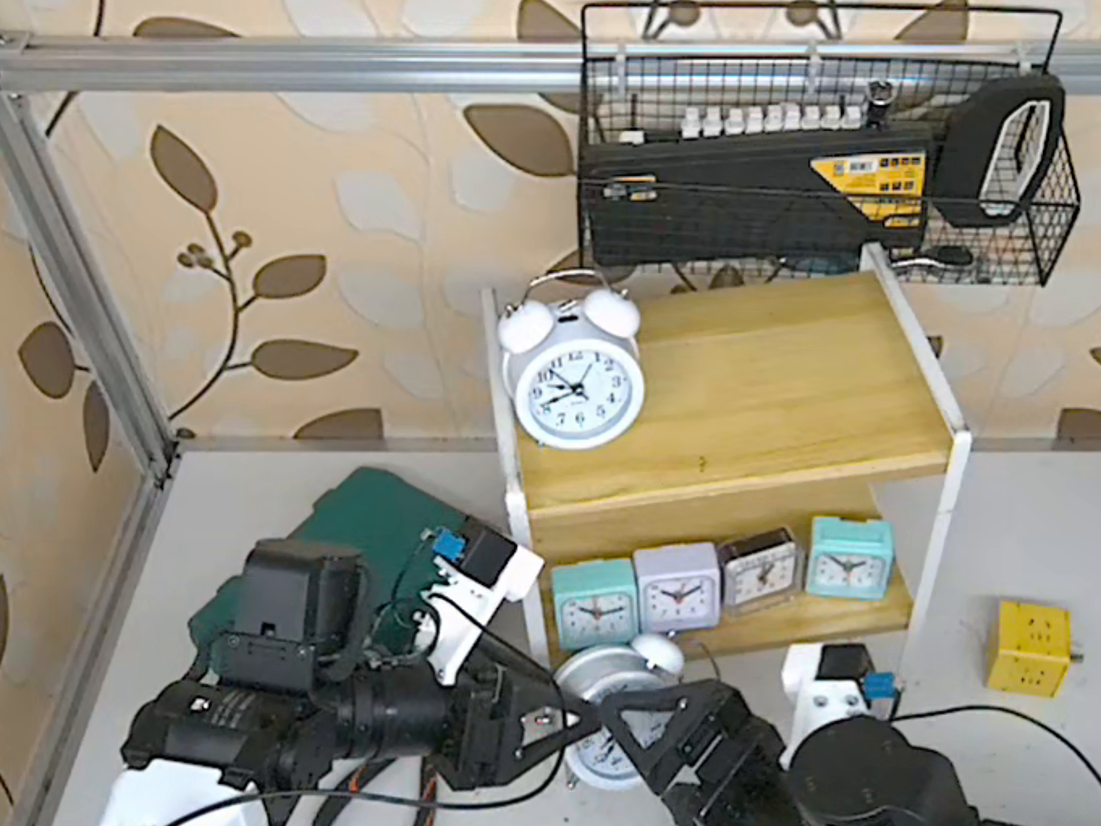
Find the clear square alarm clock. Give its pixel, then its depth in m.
(757, 573), 0.876 m
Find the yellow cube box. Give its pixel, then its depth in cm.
(1032, 642), 101.0 cm
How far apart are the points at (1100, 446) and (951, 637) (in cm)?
33.2
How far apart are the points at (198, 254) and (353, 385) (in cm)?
18.9
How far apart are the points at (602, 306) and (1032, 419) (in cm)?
68.1
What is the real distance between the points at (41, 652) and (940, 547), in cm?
75.5
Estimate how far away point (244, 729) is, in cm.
56.1
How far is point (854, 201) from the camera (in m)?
0.852
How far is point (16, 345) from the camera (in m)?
1.029
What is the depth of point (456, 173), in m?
1.023
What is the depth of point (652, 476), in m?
0.754
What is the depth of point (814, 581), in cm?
89.5
